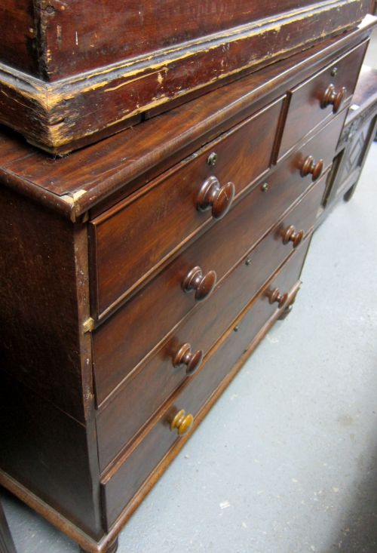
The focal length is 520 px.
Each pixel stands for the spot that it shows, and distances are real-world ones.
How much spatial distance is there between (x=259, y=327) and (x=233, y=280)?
1.39ft

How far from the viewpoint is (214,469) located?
49.6 inches

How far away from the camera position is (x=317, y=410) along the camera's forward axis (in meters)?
1.43

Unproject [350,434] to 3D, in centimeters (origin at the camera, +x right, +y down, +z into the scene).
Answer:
(43, 42, 138)

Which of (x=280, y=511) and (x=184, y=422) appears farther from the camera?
(x=280, y=511)

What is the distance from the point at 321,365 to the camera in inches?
61.6

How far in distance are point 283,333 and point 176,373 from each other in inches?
30.8

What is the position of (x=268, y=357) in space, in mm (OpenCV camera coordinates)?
(245, 246, 1575)

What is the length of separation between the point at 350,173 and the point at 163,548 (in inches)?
63.0

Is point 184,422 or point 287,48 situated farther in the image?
point 184,422

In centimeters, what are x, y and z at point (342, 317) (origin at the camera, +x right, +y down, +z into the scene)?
(52, 14, 174)

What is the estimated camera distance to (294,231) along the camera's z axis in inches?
49.7

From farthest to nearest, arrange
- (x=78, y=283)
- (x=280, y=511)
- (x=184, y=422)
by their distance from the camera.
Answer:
(x=280, y=511), (x=184, y=422), (x=78, y=283)

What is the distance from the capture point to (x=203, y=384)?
116 centimetres

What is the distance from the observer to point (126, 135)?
0.57 metres

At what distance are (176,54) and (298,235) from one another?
744 mm

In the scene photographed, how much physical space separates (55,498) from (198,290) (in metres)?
0.50

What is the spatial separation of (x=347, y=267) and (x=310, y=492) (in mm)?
960

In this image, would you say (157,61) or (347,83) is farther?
(347,83)

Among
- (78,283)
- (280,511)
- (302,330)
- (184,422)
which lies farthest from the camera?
(302,330)

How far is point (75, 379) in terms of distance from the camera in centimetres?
66

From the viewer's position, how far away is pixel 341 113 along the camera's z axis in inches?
48.8

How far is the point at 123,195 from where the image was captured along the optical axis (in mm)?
553
